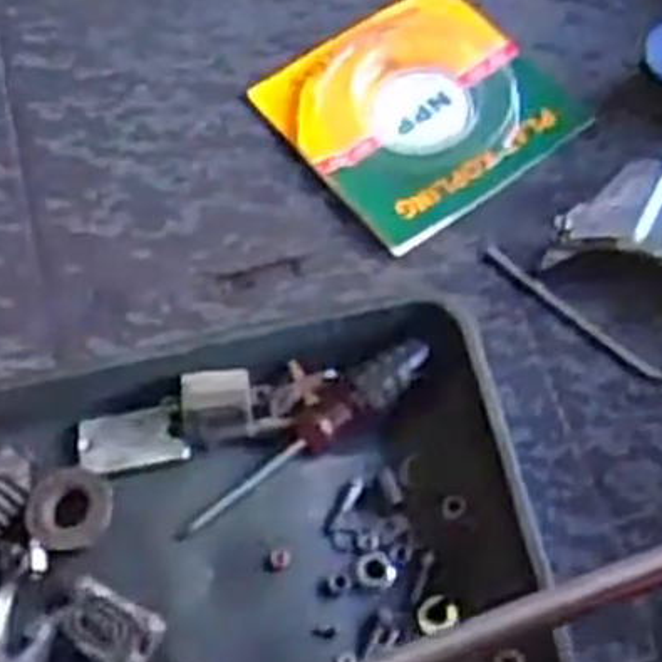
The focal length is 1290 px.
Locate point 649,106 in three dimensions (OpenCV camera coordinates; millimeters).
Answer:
(222, -156, 884)

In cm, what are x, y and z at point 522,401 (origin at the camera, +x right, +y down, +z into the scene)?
(11.8, 4.3, 79.5)

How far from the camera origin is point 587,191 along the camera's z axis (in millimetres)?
858

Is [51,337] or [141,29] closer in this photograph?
[51,337]

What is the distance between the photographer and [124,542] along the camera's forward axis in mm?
765

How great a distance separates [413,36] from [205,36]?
0.155 m

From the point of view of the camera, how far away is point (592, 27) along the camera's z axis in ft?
3.015

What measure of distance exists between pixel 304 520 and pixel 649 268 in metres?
0.268

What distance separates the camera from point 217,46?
3.105 feet

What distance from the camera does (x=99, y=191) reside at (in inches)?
35.48

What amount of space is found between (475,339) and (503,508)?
0.106 metres

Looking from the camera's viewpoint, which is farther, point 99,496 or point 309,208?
point 309,208

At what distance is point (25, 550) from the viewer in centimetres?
75.7

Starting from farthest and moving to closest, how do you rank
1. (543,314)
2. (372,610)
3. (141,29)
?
(141,29)
(543,314)
(372,610)

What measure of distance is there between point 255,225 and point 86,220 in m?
0.121

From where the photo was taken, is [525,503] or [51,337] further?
[51,337]

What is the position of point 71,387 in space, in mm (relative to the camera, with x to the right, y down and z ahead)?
(-158, 34, 796)

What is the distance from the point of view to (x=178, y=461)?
789 mm

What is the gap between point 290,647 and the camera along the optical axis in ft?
2.415

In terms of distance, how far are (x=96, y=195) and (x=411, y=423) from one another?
28.6cm

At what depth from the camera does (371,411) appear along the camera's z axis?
2.560 feet

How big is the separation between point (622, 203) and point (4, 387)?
40.7 centimetres

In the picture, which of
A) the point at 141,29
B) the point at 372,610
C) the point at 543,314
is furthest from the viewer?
the point at 141,29
